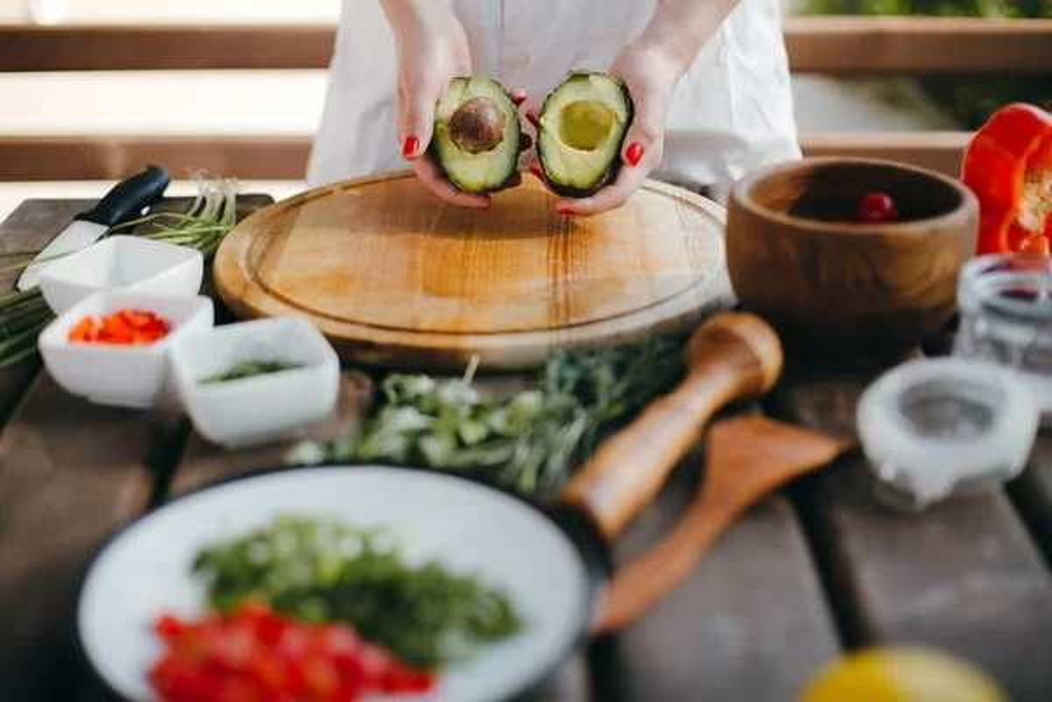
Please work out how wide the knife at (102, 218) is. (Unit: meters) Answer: 0.021 m
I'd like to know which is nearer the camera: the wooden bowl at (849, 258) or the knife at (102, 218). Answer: the wooden bowl
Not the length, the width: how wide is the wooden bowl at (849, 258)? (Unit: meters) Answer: 0.152 m
